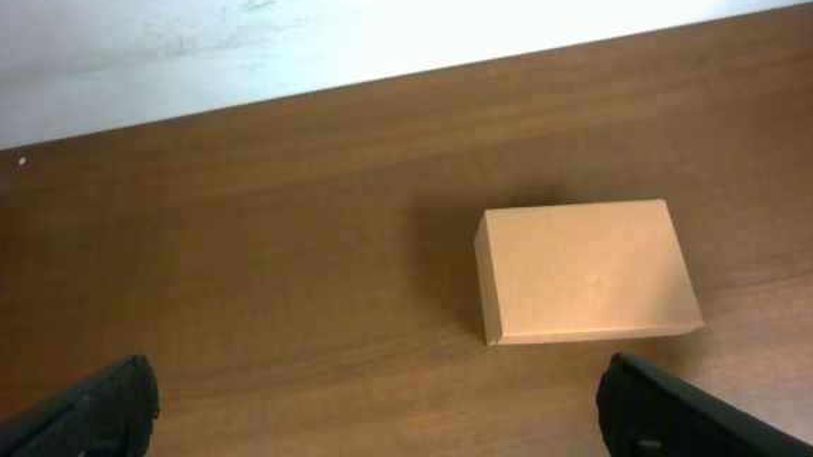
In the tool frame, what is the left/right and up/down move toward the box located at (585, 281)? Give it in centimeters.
20.1 right and 19.4 down
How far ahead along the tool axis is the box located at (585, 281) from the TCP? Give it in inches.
12.6
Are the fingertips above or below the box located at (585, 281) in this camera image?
below
